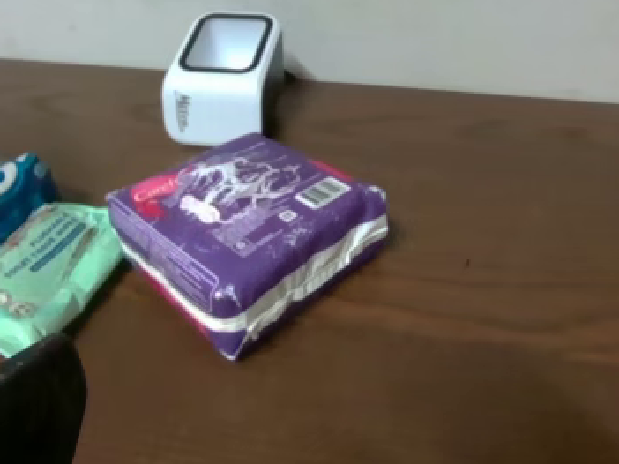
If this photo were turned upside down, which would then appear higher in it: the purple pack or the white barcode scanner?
the purple pack

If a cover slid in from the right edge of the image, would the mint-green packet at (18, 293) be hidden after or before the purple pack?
after

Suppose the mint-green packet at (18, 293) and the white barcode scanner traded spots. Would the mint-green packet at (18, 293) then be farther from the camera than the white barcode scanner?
yes

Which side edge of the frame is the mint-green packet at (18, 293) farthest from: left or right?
right

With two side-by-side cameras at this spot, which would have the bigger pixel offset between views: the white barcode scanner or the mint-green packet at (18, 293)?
the mint-green packet

